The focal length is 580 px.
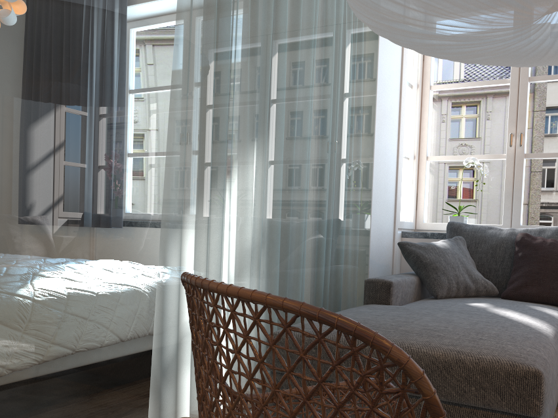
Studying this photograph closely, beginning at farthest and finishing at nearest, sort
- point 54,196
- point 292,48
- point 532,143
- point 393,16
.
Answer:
1. point 532,143
2. point 292,48
3. point 393,16
4. point 54,196

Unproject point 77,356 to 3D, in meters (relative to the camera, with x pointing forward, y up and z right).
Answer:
(1.62, -0.42, -0.57)

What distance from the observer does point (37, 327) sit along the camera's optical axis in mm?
1504

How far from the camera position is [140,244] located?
1838 millimetres

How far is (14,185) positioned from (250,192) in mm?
1089

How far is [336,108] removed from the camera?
10.3 feet

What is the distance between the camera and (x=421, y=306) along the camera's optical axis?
279 centimetres

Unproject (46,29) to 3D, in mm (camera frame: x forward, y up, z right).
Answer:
(1541, 461, -597)

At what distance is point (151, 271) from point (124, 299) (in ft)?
0.47

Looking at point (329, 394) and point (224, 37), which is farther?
point (224, 37)

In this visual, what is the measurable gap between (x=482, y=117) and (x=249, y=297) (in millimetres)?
62854

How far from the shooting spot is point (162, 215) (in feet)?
6.32

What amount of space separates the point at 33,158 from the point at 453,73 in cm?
6394

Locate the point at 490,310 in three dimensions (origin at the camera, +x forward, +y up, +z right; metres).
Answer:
(2.72, -0.48, 1.01)

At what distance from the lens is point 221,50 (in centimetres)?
221

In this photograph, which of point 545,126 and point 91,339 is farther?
point 545,126

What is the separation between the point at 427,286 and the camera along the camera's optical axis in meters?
3.24

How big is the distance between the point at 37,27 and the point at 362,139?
2.24m

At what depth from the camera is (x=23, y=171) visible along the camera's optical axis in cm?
147

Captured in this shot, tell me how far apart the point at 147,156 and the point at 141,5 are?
459 mm

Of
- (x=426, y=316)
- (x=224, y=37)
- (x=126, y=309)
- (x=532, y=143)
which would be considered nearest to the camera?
(x=126, y=309)

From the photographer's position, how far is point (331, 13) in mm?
3044

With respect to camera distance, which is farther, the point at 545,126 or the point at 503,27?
the point at 545,126
